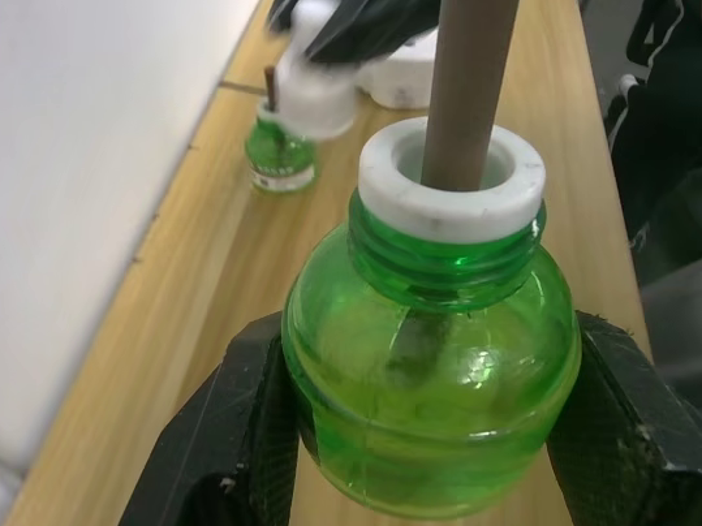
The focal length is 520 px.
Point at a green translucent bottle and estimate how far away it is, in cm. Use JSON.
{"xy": [430, 332], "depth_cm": 6.5}
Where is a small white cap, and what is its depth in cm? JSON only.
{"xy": [487, 215], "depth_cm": 5.5}
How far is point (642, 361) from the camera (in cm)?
7.0
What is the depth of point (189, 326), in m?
0.268
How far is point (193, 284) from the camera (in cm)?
28.4
